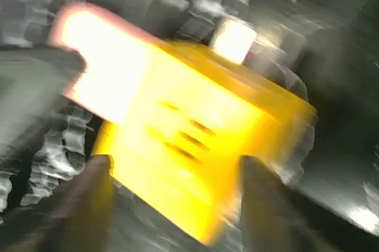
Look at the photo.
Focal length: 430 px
[INFO] the socket located at (198, 130) separation from fingertips (millimeters): 15
